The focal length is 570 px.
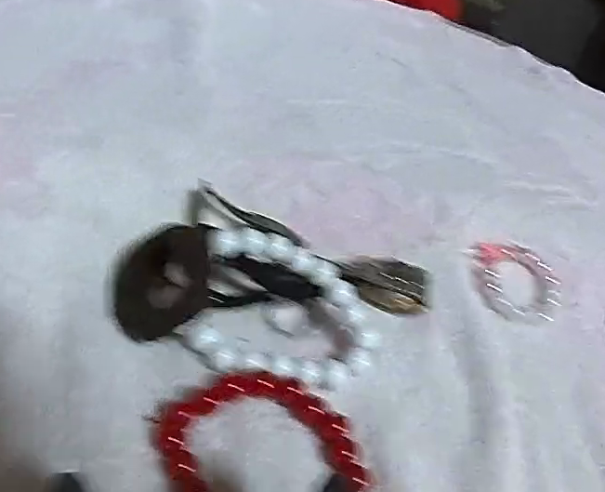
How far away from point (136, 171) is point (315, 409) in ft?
0.425

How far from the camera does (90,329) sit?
173 millimetres

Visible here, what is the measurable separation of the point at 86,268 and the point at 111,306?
20mm

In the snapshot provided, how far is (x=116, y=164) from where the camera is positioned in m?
0.238

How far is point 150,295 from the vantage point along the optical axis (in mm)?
179

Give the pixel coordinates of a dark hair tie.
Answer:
[158,295]

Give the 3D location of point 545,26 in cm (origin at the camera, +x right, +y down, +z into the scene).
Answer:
(50.5, -45.5, 103.0)

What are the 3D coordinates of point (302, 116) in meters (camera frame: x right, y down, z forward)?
(0.002, -0.071, 0.309)

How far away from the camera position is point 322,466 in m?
0.160

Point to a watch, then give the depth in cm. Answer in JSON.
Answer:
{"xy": [385, 286], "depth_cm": 22.2}

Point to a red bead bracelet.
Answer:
(263, 465)

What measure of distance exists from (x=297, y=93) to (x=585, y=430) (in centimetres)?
23.5

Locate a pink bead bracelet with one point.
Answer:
[516,282]

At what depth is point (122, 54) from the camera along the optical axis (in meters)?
0.323

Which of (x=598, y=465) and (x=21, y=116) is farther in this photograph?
(x=21, y=116)

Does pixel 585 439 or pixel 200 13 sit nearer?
pixel 585 439

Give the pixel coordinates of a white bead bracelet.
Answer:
(289, 312)

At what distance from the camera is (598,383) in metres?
0.223

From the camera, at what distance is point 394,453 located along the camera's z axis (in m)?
0.170

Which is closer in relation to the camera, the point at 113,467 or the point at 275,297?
the point at 113,467

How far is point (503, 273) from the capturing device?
254 mm

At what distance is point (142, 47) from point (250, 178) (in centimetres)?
14.6
